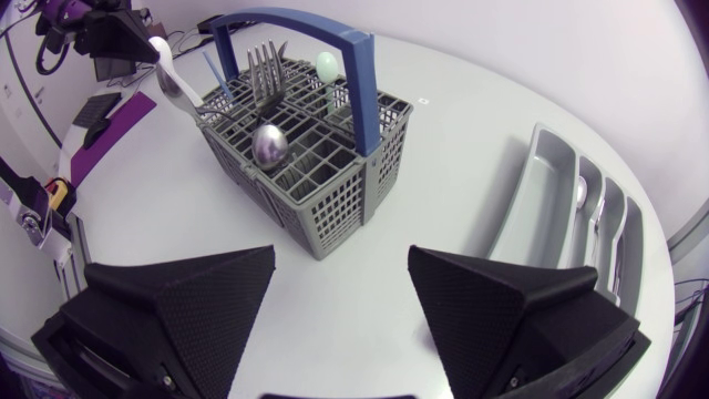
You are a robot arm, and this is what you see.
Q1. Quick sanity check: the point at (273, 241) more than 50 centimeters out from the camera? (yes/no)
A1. no

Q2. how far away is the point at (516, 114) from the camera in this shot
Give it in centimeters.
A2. About 40.5 centimeters.

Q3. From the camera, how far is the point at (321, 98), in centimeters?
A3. Its depth is about 23.5 centimeters.

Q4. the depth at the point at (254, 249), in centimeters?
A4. Its depth is about 9.0 centimeters.

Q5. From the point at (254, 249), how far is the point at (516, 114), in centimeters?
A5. Approximately 52.3 centimeters.

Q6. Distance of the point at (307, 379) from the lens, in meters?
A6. 0.189 meters or so.

